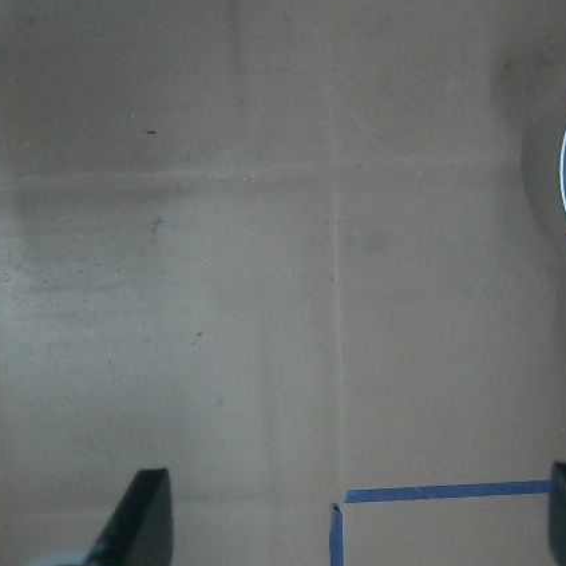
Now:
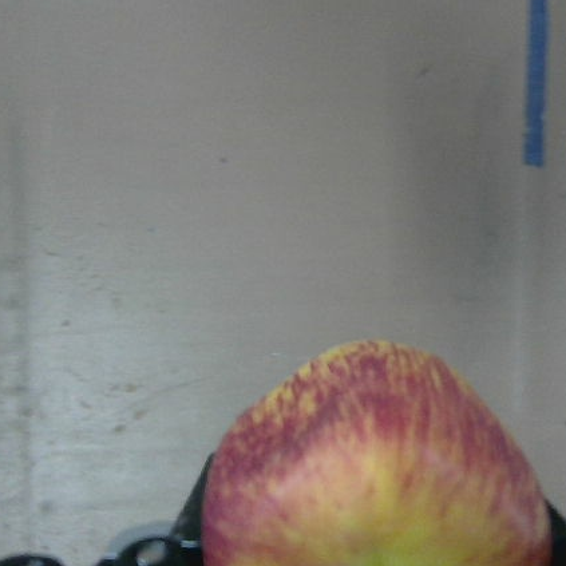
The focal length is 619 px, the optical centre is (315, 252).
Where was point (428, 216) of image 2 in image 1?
[239, 4]
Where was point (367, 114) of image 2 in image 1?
out of view
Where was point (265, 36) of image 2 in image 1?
out of view
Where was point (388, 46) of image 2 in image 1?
out of view
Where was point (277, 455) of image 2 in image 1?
moved
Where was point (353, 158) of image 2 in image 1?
out of view
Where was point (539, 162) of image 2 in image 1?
out of view
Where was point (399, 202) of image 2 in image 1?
out of view
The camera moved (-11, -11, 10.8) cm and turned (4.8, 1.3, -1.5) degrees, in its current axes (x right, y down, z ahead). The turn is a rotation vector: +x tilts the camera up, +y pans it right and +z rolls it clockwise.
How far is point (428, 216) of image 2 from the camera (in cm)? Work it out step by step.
Same point in image 1: (239, 4)
Lens distortion: small
Corrected for the turn = (239, 4) rotated by (-4.8, -1.3, 1.5) degrees = (233, 60)
Parallax in x = 233 - 428 = -195 px
Pixels from centre = 233 - 315 = -82 px
Depth = (focal length · move right - pixels from centre · move ahead) / parallax = (619 · (-11) - (-82) · 10.8) / (-195) = (-6809 - (-885.6)) / (-195) = -5923.4 / (-195) = 30.4 cm
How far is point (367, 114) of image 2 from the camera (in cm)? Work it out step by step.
Same point in image 1: out of view, so can't triangulate
Depth ≈ 29.9 cm
